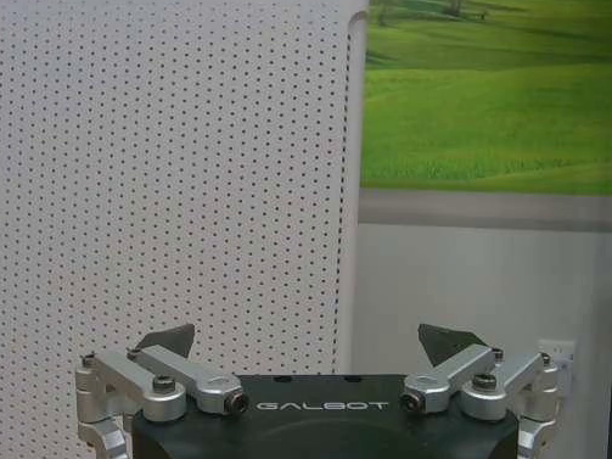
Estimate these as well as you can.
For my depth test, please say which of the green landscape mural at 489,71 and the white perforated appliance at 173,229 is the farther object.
green landscape mural
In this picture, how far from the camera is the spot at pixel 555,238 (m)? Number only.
1.132
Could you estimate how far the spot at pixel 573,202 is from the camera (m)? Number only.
1.127
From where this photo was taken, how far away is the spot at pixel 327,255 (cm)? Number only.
65.1
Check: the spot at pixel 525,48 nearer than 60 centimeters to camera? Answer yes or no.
No
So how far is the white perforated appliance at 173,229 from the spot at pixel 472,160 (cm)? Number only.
76.5
